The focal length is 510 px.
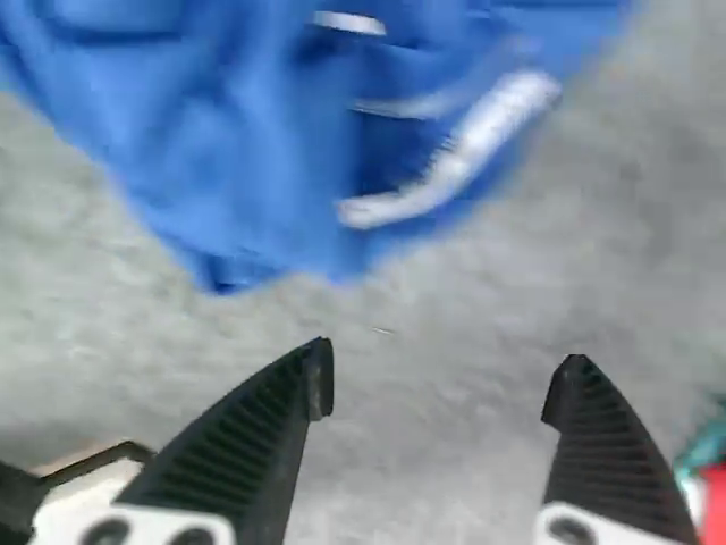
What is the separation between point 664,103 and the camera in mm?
195

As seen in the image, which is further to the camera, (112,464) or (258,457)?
(112,464)

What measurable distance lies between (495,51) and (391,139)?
47 mm

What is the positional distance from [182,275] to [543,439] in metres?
0.19

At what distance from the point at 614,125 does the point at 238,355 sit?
0.19m

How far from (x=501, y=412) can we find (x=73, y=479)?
22.0 cm

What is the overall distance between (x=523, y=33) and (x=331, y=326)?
139mm

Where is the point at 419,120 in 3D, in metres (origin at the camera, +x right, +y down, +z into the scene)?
(0.017, -0.057, 0.191)

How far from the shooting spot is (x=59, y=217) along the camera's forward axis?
0.21 meters

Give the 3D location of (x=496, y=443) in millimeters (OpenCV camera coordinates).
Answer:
(62, 85, 258)

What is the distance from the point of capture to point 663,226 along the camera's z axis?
0.21 metres

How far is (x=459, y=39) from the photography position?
180mm

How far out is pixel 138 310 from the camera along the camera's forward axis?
8.96 inches

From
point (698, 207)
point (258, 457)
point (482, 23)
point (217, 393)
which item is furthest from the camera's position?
point (217, 393)

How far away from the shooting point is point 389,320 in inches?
9.06

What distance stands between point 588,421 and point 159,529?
0.08 m

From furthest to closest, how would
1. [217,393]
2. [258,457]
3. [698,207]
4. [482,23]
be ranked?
1. [217,393]
2. [698,207]
3. [482,23]
4. [258,457]

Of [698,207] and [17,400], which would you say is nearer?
[698,207]

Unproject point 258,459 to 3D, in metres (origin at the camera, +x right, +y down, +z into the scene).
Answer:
(-0.021, 0.034, 0.093)

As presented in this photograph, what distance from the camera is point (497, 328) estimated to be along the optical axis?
0.23 metres

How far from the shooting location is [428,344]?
23.5 cm

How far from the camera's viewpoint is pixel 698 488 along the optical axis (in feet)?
0.80

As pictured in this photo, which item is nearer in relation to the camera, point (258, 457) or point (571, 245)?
point (258, 457)
